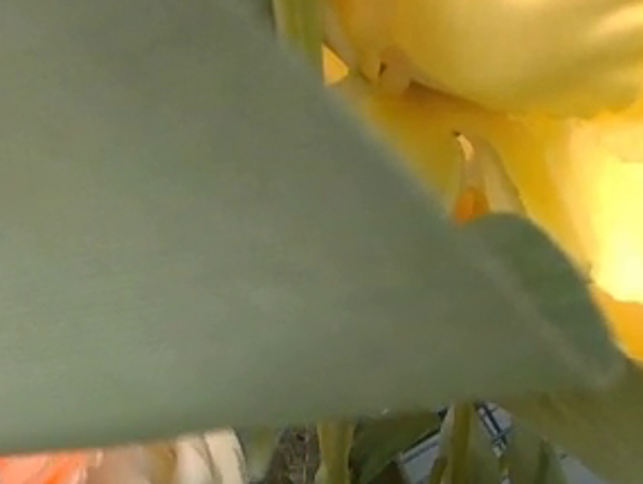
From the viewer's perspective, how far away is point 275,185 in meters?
0.07

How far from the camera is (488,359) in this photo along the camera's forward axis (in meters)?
0.07

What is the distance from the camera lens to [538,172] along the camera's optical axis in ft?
0.33

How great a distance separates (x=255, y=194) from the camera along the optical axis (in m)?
0.07

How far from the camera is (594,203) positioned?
9.7 cm

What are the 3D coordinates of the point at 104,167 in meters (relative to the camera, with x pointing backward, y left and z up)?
(-0.073, 0.018, 0.006)

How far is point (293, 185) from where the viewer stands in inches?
2.85

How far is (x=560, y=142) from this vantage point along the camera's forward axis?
0.326ft

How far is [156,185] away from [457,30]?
0.130 ft

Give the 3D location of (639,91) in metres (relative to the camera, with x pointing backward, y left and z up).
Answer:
(-0.092, -0.033, 0.015)

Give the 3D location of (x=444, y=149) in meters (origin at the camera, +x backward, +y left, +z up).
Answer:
(-0.105, -0.014, 0.011)

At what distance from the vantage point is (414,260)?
0.07m

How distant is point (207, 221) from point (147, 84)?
0.01m

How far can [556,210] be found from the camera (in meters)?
0.10
